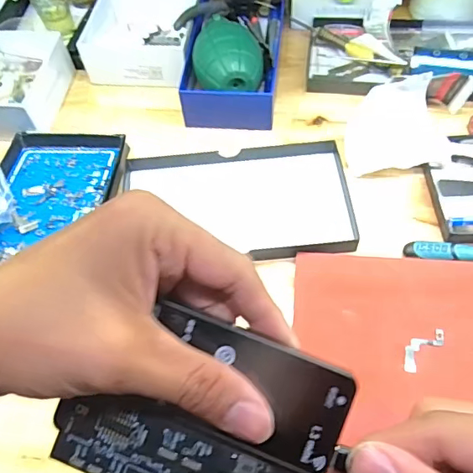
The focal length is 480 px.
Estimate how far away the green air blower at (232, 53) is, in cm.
42.8
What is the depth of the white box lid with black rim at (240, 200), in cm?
38.1
